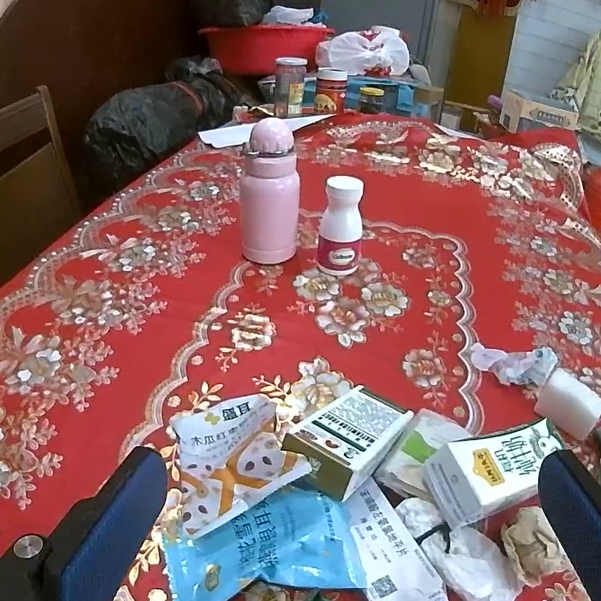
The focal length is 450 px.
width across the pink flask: 2.6 inches
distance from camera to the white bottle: 18.7 inches
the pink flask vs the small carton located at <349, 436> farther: The pink flask
